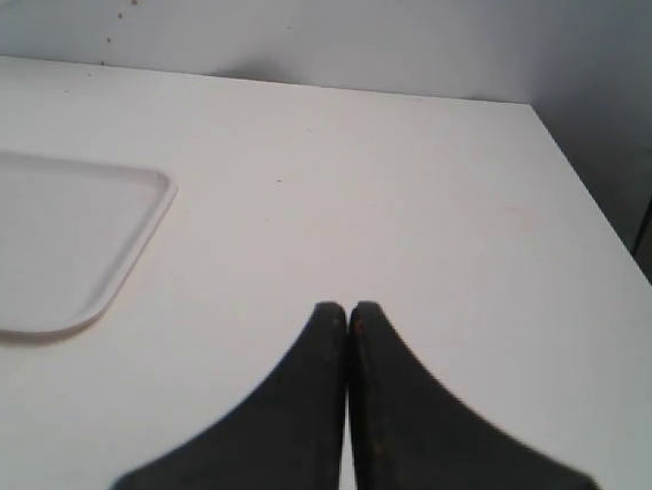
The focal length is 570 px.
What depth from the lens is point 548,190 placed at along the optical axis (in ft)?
1.777

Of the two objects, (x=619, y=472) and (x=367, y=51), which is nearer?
(x=619, y=472)

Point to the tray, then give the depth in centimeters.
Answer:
(64, 238), 42.0 centimeters

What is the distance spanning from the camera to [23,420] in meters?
0.295

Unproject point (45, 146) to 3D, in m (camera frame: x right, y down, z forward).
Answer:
(-0.260, -0.092, 0.535)

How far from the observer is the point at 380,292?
396mm

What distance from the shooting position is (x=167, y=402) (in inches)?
12.18

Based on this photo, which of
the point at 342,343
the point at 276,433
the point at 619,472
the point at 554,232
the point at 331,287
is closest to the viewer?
the point at 276,433

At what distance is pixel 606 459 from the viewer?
0.301 m

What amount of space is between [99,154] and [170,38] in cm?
24.0

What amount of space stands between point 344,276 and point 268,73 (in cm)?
40.5

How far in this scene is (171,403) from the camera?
310 millimetres

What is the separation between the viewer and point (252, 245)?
1.411 feet

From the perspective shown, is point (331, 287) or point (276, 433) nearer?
point (276, 433)

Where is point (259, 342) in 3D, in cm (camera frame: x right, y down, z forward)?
(-4.0, 5.9, 34.9)

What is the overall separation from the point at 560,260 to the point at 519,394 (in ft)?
0.503

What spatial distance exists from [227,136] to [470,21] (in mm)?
320

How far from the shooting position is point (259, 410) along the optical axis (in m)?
0.076
